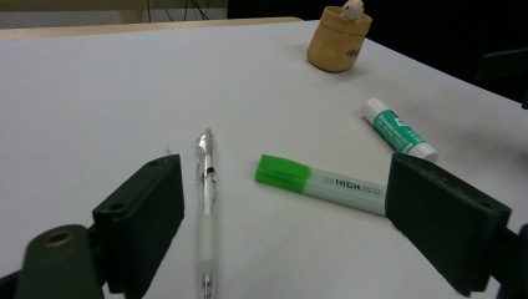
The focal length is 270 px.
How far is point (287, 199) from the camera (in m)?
0.206
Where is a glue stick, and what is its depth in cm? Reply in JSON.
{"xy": [407, 142], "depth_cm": 26.2}
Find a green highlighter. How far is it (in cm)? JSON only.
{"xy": [280, 172], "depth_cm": 20.9}
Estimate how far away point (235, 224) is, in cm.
18.2
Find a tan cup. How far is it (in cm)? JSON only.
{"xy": [340, 34], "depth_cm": 37.7}
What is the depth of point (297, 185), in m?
0.208
